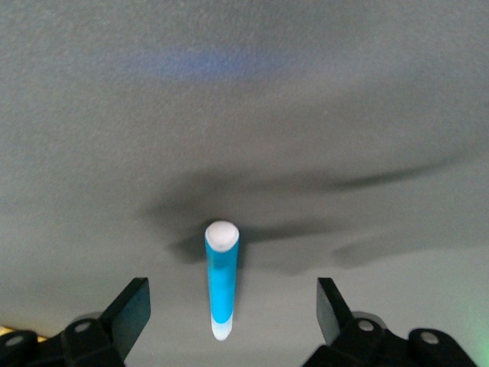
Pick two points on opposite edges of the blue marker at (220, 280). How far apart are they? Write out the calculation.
True size ~ 1.5 cm
Edges: (208, 280), (235, 280)
Size in the image = 235 - 208 = 27 px
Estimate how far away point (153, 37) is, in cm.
8.2
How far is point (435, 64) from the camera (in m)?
0.085
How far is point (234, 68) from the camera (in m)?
0.088
